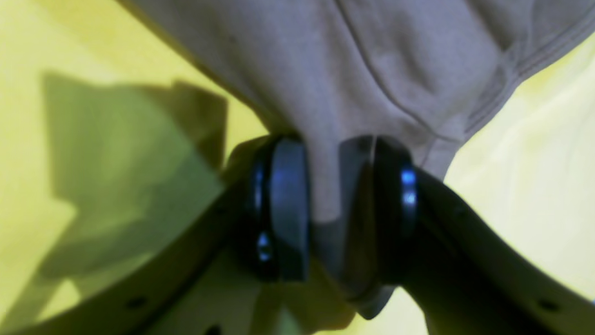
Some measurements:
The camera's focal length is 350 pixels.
Can you tell how far the spot at (321, 181) is from the camera? A rough figure will do. Reply in plain English.
The depth is 10cm.

What is the direct line distance between the spot at (587, 77) and the spot at (216, 179)? A rough figure will do. Reply in plain English.
18cm

How far does the camera sit from the spot at (82, 128)? A rough figure will do. Reply in plain English.
Approximately 10cm.

